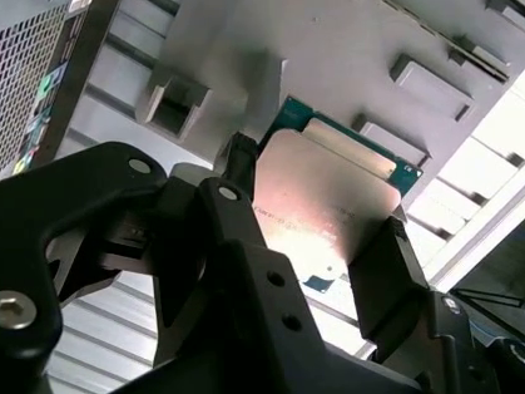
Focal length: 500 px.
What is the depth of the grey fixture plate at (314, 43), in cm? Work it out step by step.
Real size ≈ 21.5 cm
Endpoints: (179, 13), (508, 87)
Size in the image = sqrt((508 - 179)^2 + (87 - 13)^2) = 337 px
Depth = focal length * real size / size in the image = 500 * 21.5 / 337 = 31.9 cm
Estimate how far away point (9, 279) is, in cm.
6.9
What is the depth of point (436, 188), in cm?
38.9
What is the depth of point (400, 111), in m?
0.346
